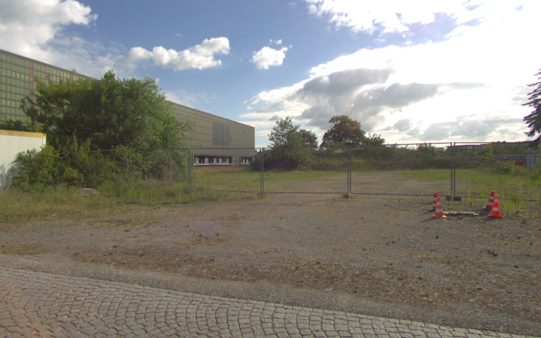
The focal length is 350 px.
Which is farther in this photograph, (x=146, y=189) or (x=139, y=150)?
(x=139, y=150)

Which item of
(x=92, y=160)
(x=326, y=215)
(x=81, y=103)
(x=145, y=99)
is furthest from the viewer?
(x=145, y=99)

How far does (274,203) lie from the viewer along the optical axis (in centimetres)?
1208

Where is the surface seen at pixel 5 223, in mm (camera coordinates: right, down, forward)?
(-6479, 1303, 8096)

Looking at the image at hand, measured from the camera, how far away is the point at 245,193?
15154mm

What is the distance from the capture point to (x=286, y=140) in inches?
2100

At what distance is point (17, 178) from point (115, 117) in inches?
250

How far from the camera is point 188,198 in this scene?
13.1 m

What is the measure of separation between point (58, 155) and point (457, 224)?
1475cm

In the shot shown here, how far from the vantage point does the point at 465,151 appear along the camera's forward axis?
71.7 meters

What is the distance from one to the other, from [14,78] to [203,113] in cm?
3519

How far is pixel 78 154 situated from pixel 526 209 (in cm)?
1682

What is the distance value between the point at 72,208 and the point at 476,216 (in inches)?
454

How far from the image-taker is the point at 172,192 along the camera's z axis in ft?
45.9

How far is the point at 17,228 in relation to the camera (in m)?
7.45

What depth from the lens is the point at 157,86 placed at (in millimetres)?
19913

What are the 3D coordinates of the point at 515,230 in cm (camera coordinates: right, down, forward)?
(487, 118, 749)

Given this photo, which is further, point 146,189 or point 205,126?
point 205,126

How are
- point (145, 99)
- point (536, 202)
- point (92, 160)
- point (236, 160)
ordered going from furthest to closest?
point (236, 160)
point (145, 99)
point (92, 160)
point (536, 202)

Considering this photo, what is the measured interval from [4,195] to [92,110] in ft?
37.9

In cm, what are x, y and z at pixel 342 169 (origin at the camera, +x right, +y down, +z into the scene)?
(1079, -1, 5384)

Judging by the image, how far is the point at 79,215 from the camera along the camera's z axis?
9.35 m

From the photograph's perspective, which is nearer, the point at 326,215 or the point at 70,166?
the point at 326,215
